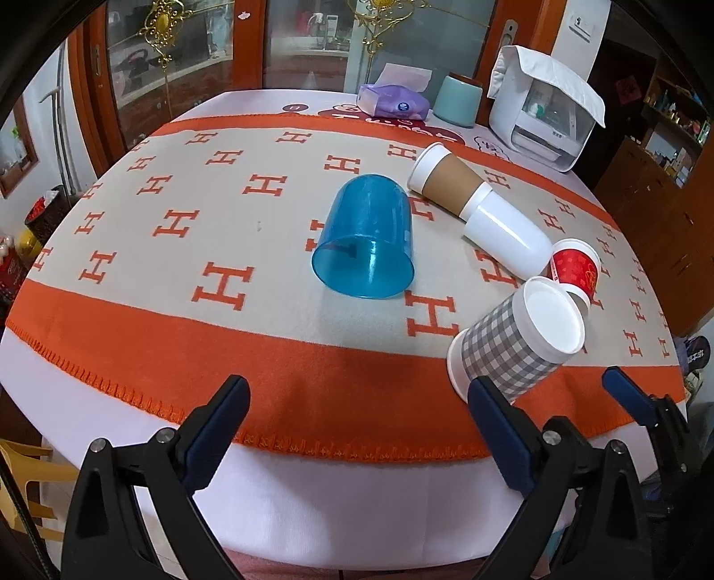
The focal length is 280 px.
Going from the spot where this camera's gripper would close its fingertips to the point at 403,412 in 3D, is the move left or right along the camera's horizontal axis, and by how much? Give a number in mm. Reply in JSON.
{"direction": "right", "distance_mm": 32}

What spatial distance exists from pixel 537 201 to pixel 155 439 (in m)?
0.541

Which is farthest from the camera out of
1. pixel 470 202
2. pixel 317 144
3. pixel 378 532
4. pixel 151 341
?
pixel 317 144

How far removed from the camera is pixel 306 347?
7.33 inches

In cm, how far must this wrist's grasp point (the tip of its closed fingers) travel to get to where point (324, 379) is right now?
5.2

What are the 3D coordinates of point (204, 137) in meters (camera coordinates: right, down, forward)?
(-0.261, -0.286, 0.358)

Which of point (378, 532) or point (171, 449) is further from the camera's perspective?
point (378, 532)

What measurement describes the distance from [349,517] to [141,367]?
17.7 centimetres

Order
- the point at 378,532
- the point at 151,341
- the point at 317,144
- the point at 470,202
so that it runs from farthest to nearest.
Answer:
1. the point at 317,144
2. the point at 470,202
3. the point at 151,341
4. the point at 378,532

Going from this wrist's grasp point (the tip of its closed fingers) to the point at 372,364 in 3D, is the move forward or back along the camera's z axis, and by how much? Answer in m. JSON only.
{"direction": "forward", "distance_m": 0.056}

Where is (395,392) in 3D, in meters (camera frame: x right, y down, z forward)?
(0.027, 0.060, 0.177)

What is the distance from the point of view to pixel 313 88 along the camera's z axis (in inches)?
23.79

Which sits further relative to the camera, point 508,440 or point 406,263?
point 406,263

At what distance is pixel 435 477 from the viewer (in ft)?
0.483

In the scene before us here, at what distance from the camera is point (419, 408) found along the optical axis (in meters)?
0.172

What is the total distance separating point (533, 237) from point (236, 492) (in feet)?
1.052

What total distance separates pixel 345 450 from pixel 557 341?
0.137 meters

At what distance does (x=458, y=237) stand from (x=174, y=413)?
0.304 m

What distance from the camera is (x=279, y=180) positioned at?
0.962 feet

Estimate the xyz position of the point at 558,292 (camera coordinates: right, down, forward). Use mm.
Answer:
(125, -6, 136)

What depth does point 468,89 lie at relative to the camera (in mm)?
457

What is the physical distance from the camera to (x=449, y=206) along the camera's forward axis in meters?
0.282

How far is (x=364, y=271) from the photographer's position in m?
0.228

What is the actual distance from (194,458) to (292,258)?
18.8cm

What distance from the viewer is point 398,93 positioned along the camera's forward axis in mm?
446

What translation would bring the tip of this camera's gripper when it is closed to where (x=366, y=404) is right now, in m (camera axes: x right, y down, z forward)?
(0.007, 0.031, 0.039)

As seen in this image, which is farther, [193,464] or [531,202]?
[531,202]
